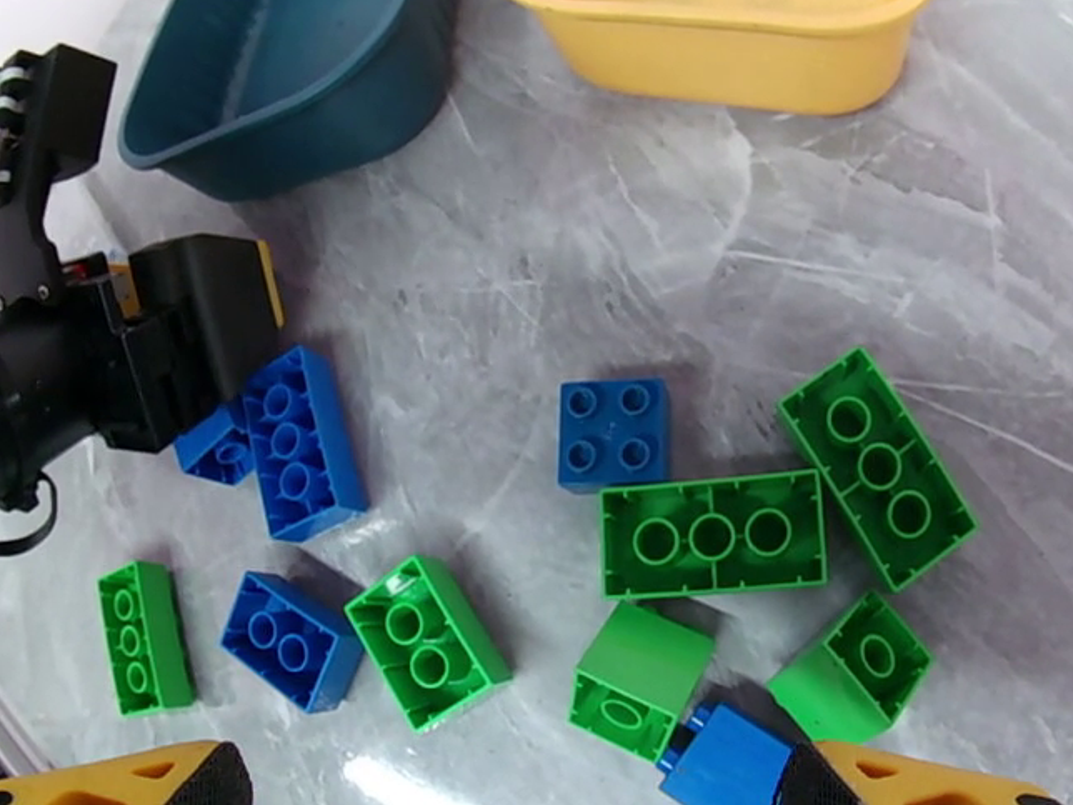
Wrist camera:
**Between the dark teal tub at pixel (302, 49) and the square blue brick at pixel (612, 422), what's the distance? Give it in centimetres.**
28.0cm

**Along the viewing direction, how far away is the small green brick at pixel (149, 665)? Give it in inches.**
10.0in

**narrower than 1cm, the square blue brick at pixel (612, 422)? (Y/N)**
N

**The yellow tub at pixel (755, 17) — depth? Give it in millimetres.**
168mm

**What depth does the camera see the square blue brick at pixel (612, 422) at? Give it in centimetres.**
20.7cm

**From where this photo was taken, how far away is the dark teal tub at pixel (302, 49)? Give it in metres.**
0.329m

